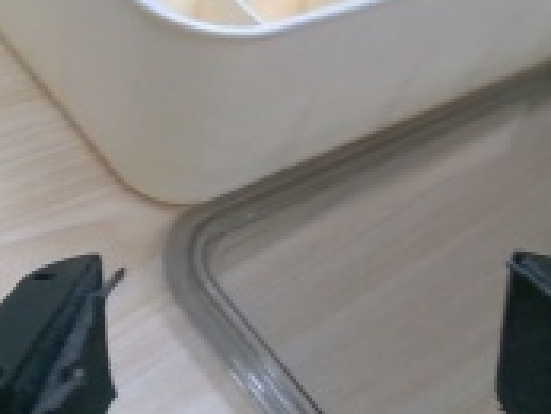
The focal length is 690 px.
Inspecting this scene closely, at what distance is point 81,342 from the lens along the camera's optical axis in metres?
0.086

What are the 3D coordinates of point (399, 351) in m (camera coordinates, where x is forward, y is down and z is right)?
(0.224, 0.047, 0.040)

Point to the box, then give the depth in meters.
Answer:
[202, 84], 0.193 meters

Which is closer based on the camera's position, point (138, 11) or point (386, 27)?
point (138, 11)

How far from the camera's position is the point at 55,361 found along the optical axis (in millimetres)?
78

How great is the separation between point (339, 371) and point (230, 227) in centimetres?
6.2

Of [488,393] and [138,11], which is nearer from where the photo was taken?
[138,11]

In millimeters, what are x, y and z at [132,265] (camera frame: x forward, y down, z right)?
(218, 19, -46)

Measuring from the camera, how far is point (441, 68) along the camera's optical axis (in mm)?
285

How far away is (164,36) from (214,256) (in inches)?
3.05

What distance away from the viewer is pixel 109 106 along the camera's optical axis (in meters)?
0.219

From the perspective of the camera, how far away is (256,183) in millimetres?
257

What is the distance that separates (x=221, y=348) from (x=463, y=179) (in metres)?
0.137

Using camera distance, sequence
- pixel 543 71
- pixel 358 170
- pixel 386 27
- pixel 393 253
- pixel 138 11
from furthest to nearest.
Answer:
1. pixel 543 71
2. pixel 358 170
3. pixel 393 253
4. pixel 386 27
5. pixel 138 11

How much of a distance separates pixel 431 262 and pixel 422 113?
86 millimetres

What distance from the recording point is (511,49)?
322 millimetres

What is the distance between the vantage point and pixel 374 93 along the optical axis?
0.858 feet

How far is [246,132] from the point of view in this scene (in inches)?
8.71
